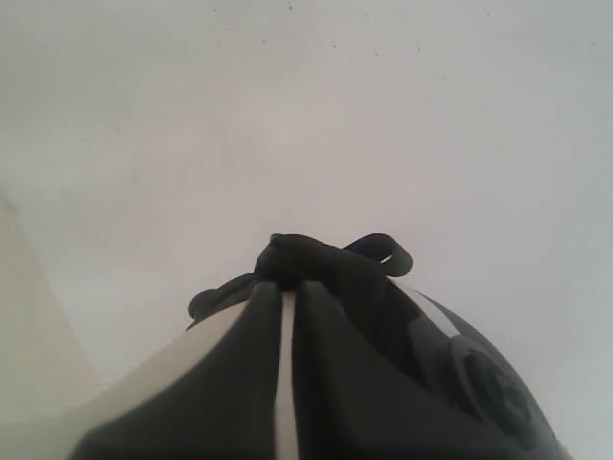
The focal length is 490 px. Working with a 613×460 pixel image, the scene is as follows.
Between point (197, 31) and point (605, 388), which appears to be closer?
point (197, 31)

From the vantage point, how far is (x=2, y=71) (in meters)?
0.494

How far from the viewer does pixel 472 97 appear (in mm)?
546

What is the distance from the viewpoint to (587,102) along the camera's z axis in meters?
0.549

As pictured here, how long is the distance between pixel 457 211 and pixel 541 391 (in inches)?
11.64

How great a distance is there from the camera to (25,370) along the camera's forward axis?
1.860 feet

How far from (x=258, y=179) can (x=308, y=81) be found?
0.133 meters

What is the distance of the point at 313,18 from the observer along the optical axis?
1.618ft

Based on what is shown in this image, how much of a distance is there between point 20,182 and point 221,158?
0.762 ft

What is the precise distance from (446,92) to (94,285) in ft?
1.677

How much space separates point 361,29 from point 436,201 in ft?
0.737

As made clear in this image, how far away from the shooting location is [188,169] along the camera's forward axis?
585 millimetres

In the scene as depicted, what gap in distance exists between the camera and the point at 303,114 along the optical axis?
1.805 feet

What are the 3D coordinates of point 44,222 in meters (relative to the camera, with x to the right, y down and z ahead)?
(-0.322, -0.009, 0.605)

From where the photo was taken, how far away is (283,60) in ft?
1.688

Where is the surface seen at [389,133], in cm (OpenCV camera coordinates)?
(9.5, -11.1, 56.3)

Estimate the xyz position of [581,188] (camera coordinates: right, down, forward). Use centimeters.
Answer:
(32.4, -4.9, 58.9)

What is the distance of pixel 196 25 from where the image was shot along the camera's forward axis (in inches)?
19.23

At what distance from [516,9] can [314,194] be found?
0.294 m
